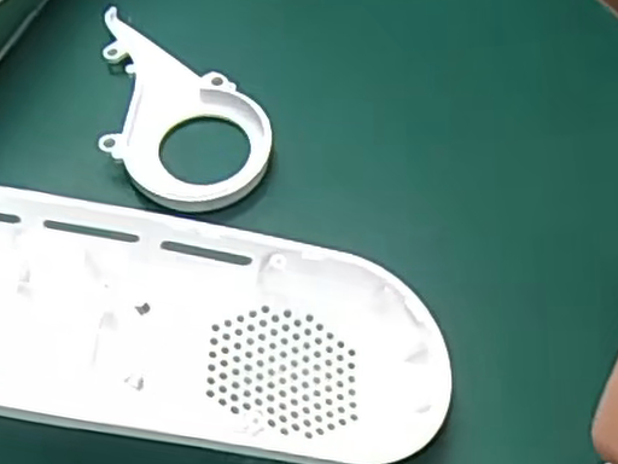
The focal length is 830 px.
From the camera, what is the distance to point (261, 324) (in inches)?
8.26

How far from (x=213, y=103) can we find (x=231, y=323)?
8.4 cm

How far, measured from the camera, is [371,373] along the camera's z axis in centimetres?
21.2

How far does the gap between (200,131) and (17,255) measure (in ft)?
0.277

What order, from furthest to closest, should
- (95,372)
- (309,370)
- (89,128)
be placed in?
(89,128) > (309,370) > (95,372)

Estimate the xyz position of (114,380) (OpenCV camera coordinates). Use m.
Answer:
(-0.045, 0.034, 0.189)

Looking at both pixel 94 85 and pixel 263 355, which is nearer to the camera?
pixel 263 355

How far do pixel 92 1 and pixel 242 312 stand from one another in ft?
0.474

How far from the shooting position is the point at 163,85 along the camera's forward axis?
0.883ft

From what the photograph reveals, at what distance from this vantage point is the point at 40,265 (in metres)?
0.196

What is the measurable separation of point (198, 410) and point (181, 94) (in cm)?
11.5

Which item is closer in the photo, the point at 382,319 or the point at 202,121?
the point at 382,319

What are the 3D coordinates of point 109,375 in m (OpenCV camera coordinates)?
(-0.046, 0.033, 0.189)

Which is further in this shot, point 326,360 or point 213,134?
point 213,134

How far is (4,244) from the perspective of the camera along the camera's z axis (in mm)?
194

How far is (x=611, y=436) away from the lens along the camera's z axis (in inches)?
6.11

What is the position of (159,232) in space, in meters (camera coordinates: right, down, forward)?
(-0.036, 0.000, 0.199)

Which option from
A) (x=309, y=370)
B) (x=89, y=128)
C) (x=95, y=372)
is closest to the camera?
(x=95, y=372)

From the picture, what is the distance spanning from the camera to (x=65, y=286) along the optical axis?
7.73 inches

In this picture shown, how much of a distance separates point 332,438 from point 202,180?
0.291ft

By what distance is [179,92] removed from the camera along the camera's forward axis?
0.877ft

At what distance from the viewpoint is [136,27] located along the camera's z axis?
287mm
